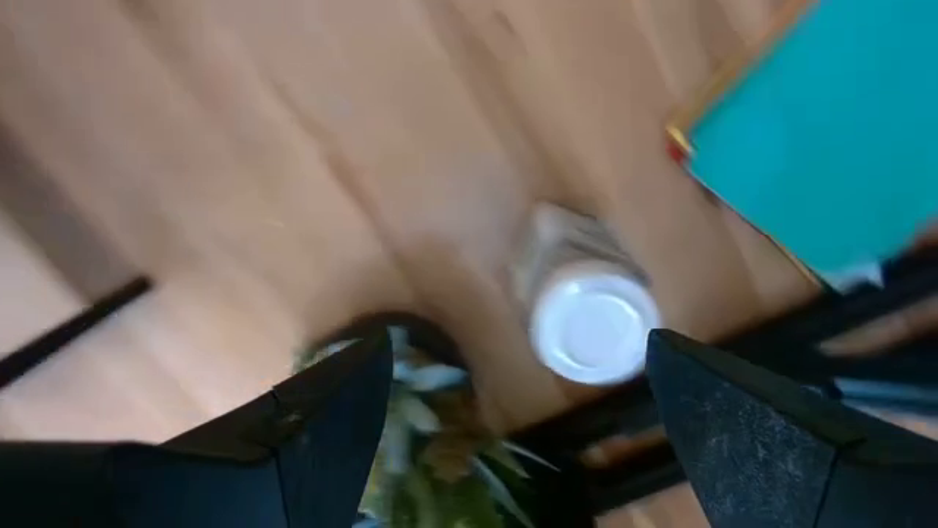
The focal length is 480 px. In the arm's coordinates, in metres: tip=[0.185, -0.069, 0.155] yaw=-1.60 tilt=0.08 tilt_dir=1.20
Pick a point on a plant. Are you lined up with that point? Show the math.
Plant: at (418, 426)
Going straight down, the gripper lands at: (512, 208)
Gap right in the picture ≈ -0.039 m
Gap up in the picture ≈ -0.077 m
Picture right, in the arm's axes = (cos(yaw), sin(yaw)) = (cos(-1.60), sin(-1.60)) = (-0.029, -1.000)
Picture up, in the arm's axes = (-sin(yaw), cos(yaw)) = (1.000, -0.029)
Move = gap right × picture right + gap up × picture up = -0.039 × (-0.029, -1.000) + (-0.077) × (1.000, -0.029) = (-0.076, 0.041) m
Target = tip + move = (0.185, -0.069) + (-0.076, 0.041) = (0.109, -0.028) m
Length of the move = √((-0.076)² + 0.041²) = 0.086 m
Lined up (within 0.02 m)? 0.086 ≥ 0.02, so no
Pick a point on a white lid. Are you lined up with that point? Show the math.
White lid: at (588, 316)
Going straight down, the gripper lands at: (512, 208)
Gap right in the picture ≈ 0.026 m
Gap up in the picture ≈ -0.016 m
Picture right, in the arm's axes = (cos(yaw), sin(yaw)) = (cos(-1.60), sin(-1.60)) = (-0.029, -1.000)
Picture up, in the arm's axes = (-sin(yaw), cos(yaw)) = (1.000, -0.029)
Move = gap right × picture right + gap up × picture up = 0.026 × (-0.029, -1.000) + (-0.016) × (1.000, -0.029) = (-0.017, -0.026) m
Target = tip + move = (0.185, -0.069) + (-0.017, -0.026) = (0.168, -0.095) m
Length of the move = √((-0.017)² + (-0.026)²) = 0.031 m
Lined up (within 0.02 m)? 0.031 ≥ 0.02, so no
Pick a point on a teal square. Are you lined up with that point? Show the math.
Teal square: at (822, 134)
Going straight down, the gripper lands at: (512, 208)
Gap right in the picture ≈ 0.150 m
Gap up in the picture ≈ 0.042 m
Picture right, in the arm's axes = (cos(yaw), sin(yaw)) = (cos(-1.60), sin(-1.60)) = (-0.029, -1.000)
Picture up, in the arm's axes = (-sin(yaw), cos(yaw)) = (1.000, -0.029)
Move = gap right × picture right + gap up × picture up = 0.150 × (-0.029, -1.000) + 0.042 × (1.000, -0.029) = (0.038, -0.151) m
Target = tip + move = (0.185, -0.069) + (0.038, -0.151) = (0.223, -0.220) m
Length of the move = √(0.038² + (-0.151)²) = 0.156 m
Lined up (within 0.02 m)? 0.156 ≥ 0.02, so no
